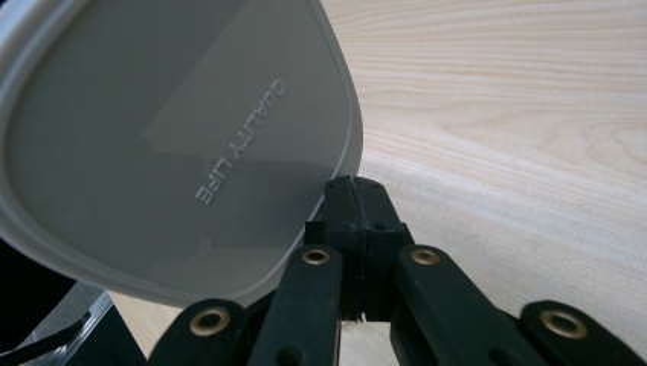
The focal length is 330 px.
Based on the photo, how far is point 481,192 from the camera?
18.8 centimetres

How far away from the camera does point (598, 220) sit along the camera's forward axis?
15.6 centimetres

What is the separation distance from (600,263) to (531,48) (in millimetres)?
152

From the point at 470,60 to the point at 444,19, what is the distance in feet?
0.203

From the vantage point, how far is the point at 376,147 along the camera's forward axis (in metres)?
0.241

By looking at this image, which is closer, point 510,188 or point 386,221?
point 386,221

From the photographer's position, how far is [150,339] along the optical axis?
0.242 m

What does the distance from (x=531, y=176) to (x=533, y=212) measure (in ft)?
0.073

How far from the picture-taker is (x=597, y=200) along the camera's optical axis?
6.31 inches

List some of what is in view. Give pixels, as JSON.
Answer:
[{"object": "lid", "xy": [164, 138]}]

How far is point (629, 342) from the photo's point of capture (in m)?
0.131

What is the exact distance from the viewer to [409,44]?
284 millimetres

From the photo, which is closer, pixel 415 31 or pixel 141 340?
pixel 141 340

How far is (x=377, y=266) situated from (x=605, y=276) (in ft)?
0.428

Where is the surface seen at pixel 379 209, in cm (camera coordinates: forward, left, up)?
(8.9, -1.5, -0.7)

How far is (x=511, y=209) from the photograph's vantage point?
0.578 feet

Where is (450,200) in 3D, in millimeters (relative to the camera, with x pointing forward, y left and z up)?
(194, -76, -10)

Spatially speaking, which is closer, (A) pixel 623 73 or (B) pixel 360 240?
(B) pixel 360 240
